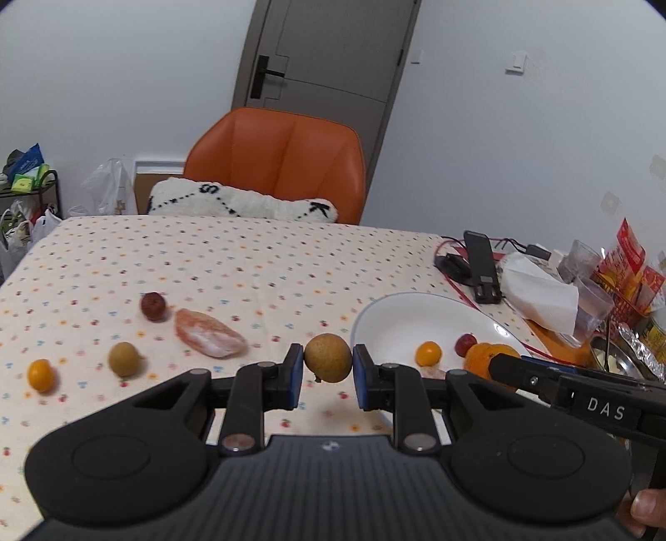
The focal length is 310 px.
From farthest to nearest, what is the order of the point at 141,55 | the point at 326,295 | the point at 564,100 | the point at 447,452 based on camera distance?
the point at 141,55 → the point at 564,100 → the point at 326,295 → the point at 447,452

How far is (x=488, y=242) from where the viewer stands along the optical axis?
1.530 feet

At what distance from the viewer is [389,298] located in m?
0.305

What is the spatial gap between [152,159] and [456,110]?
59.88 inches

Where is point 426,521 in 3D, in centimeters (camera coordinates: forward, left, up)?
(3.7, -1.6, -4.0)

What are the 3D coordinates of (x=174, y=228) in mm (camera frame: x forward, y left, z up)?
(406, 224, 72)

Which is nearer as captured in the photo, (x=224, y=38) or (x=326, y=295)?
(x=326, y=295)

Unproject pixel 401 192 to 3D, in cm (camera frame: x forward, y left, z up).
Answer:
(156.9, -37.9, 45.6)

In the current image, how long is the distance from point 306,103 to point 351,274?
1.420m

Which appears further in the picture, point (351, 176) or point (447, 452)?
point (351, 176)

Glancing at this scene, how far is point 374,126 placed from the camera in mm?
1654

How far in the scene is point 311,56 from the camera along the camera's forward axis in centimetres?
131.7

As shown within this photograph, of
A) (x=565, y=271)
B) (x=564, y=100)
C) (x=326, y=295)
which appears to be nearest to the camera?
(x=326, y=295)

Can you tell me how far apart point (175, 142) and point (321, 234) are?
1.341 m

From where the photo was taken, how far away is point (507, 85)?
2.826ft

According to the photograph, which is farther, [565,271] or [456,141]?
[456,141]

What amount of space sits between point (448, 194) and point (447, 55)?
28.57 inches

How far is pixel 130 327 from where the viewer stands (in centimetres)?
23.9

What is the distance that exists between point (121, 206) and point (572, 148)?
6.094 ft

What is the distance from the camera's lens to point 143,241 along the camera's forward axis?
35.8cm

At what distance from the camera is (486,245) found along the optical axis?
462 millimetres

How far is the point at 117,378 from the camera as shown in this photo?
0.192 metres

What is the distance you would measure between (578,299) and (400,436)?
0.482m
